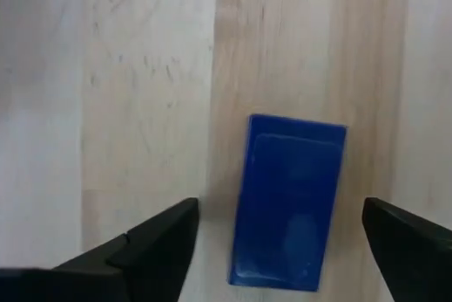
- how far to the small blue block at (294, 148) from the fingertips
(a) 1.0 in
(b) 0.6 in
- (a) 1.0 in
